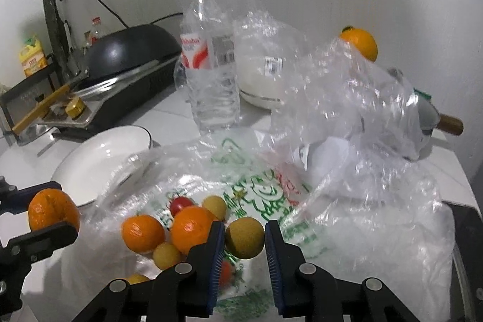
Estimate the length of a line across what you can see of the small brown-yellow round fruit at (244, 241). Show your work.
Real size ≈ 2.4 cm
Opposite edges: (244, 217), (244, 259)
Size in pixels = 259 - 217 = 42 px
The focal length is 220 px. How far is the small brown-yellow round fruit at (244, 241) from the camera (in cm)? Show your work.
Distance = focal length * real size / size in pixels = 220 * 2.4 / 42 = 12.6 cm
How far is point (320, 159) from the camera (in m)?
0.186
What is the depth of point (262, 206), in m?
0.219
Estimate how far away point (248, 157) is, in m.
0.246
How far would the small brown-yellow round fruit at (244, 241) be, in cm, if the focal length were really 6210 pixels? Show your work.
Distance = focal length * real size / size in pixels = 6210 * 2.4 / 42 = 354.9 cm
